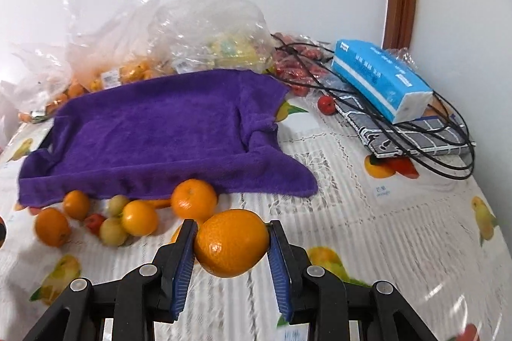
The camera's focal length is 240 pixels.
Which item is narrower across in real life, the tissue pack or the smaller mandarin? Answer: The smaller mandarin
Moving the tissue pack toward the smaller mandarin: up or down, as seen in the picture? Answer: Down
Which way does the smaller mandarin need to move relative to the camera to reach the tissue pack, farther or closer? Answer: Farther
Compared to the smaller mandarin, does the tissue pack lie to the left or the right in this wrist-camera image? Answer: Right
